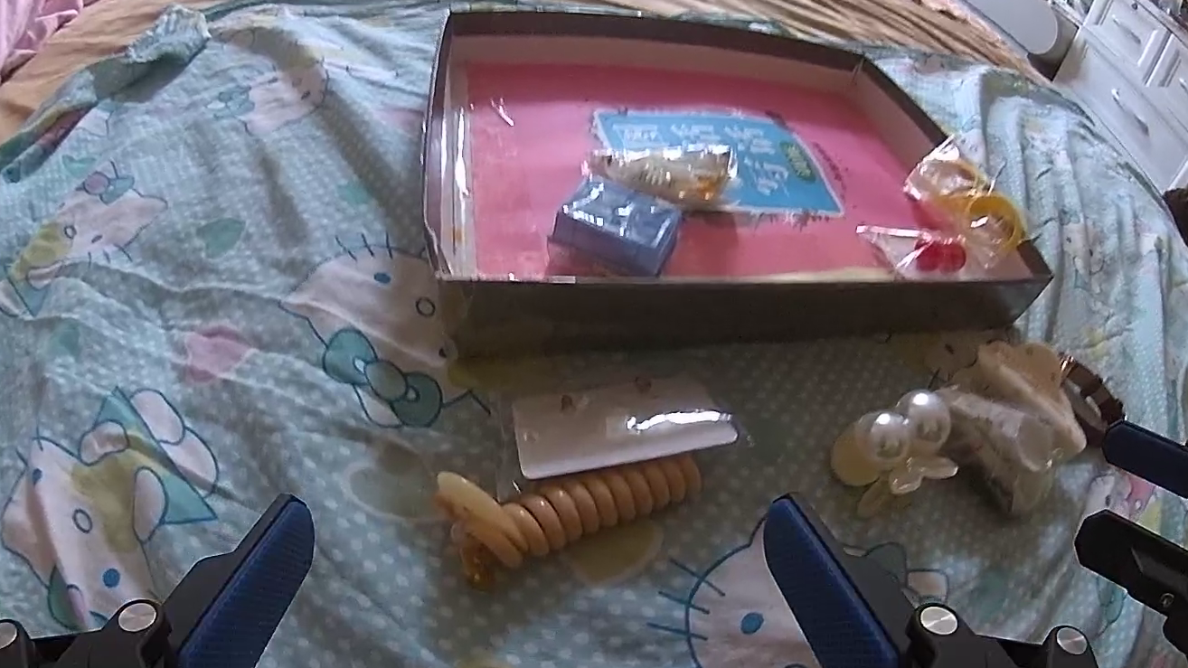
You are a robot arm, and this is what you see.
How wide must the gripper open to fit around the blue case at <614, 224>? 1.7 inches
